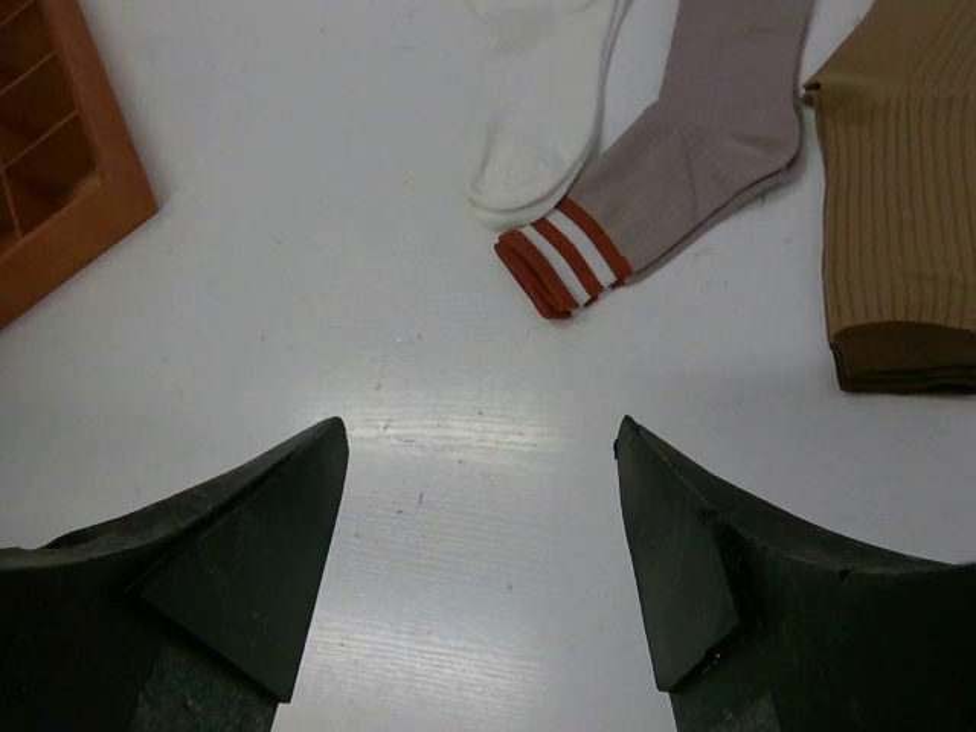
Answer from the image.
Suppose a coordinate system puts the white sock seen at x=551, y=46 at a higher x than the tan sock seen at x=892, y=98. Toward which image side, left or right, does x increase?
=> left
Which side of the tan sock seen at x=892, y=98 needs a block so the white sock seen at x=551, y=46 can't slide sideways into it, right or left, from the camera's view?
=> left
